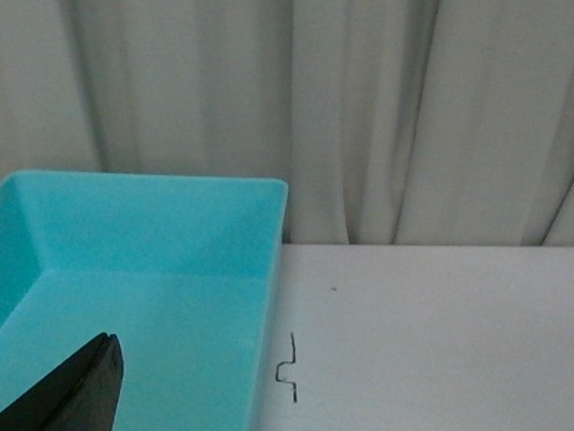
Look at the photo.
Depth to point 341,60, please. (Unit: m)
Around 0.468 metres

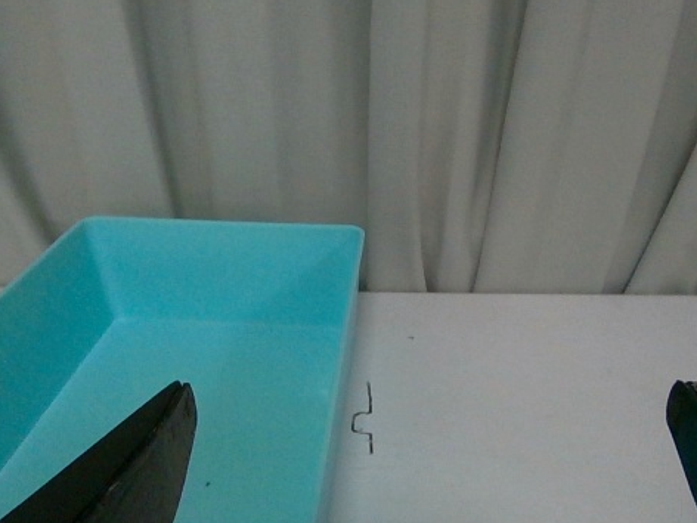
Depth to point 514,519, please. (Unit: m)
Around 0.372 metres

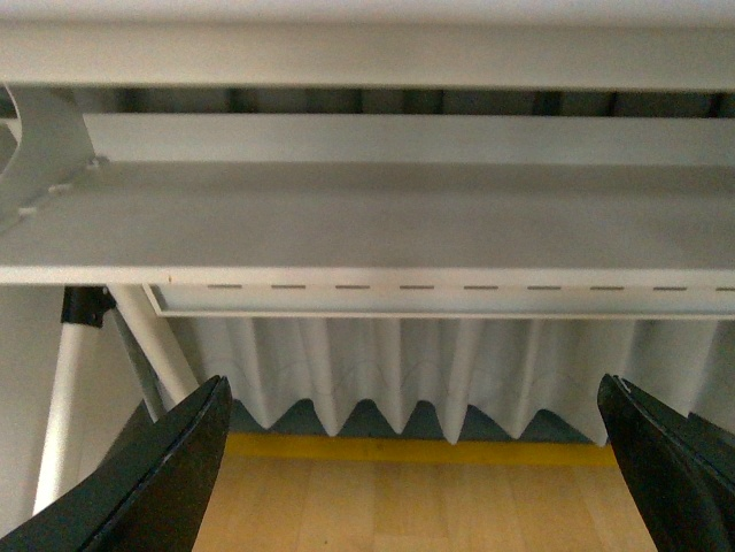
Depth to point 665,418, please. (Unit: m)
Around 0.081 metres

